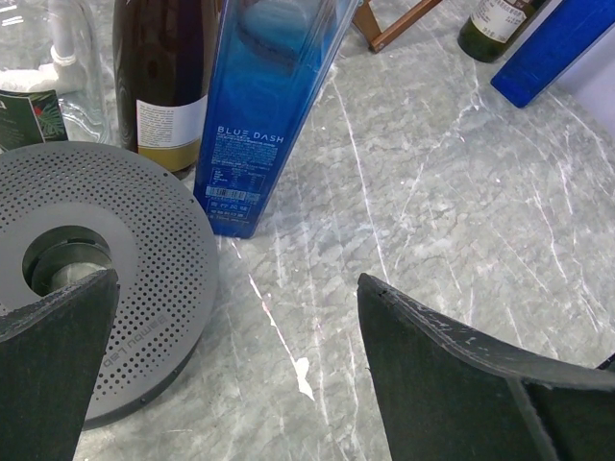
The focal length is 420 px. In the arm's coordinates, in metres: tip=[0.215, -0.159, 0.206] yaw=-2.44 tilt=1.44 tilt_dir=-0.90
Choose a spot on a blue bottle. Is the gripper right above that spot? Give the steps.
Blue bottle: at (281, 34)
Going straight down, the gripper lands at: (185, 386)
Offset right in the picture ≈ 0.015 m
Offset up in the picture ≈ 0.125 m
Picture right, in the arm's axes = (cos(yaw), sin(yaw)) = (cos(-2.44), sin(-2.44)) = (-0.764, -0.645)
Picture up, in the arm's axes = (-sin(yaw), cos(yaw)) = (0.645, -0.764)
Move = offset right × picture right + offset up × picture up = 0.015 × (-0.764, -0.645) + 0.125 × (0.645, -0.764) = (0.069, -0.105) m
Target = tip + move = (0.215, -0.159) + (0.069, -0.105) = (0.284, -0.264) m
Length of the move = √(0.069² + (-0.105)²) = 0.126 m
Lined up (within 0.02 m)? 0.126 ≥ 0.02, so no
